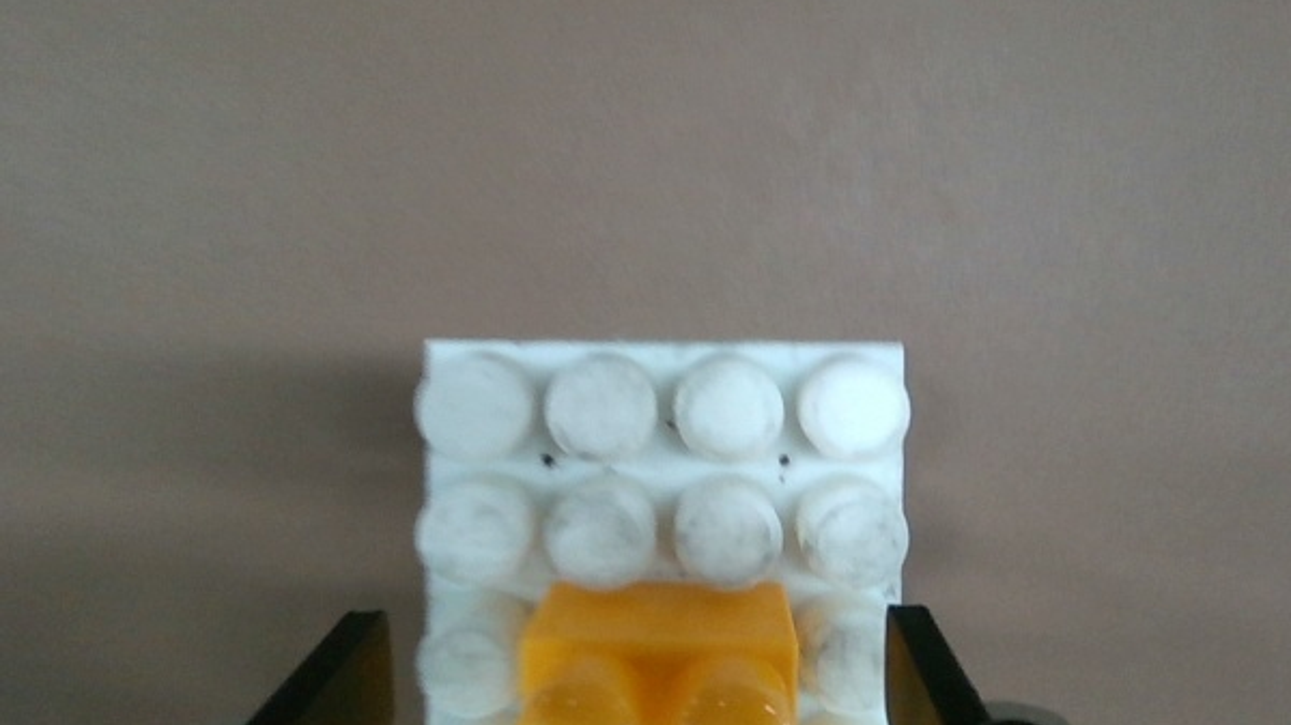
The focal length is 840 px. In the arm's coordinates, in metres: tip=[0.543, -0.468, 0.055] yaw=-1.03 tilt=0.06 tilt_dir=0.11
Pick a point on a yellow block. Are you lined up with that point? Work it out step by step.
Yellow block: at (663, 691)
Where the gripper would land: (650, 549)
Gap right in the picture ≈ 0.003 m
Gap up in the picture ≈ -0.020 m
Picture right, in the arm's axes = (cos(yaw), sin(yaw)) = (cos(-1.03), sin(-1.03)) = (0.515, -0.857)
Picture up, in the arm's axes = (-sin(yaw), cos(yaw)) = (0.857, 0.515)
Move = gap right × picture right + gap up × picture up = 0.003 × (0.515, -0.857) + (-0.020) × (0.857, 0.515) = (-0.016, -0.013) m
Target = tip + move = (0.543, -0.468) + (-0.016, -0.013) = (0.527, -0.481) m
Distance to move = √((-0.016)² + (-0.013)²) = 0.021 m
Lined up (within 0.02 m)? 0.021 ≥ 0.02, so no
